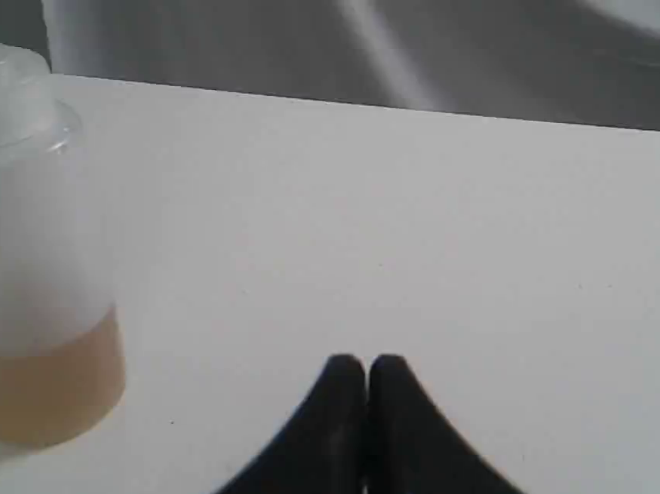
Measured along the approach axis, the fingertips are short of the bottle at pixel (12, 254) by 151 millimeters.
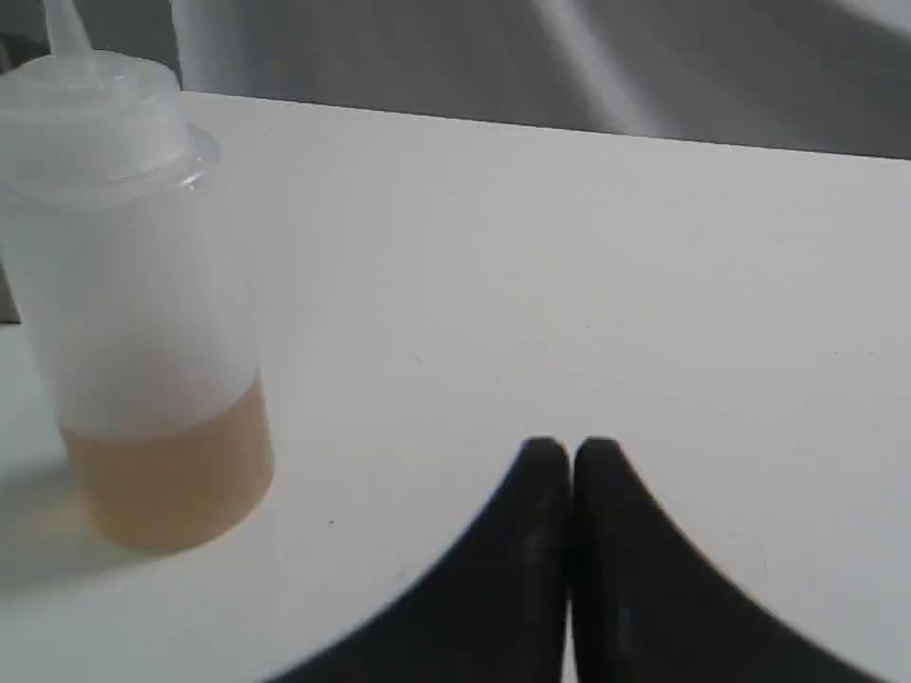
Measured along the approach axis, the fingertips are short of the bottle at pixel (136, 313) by 151 millimeters.
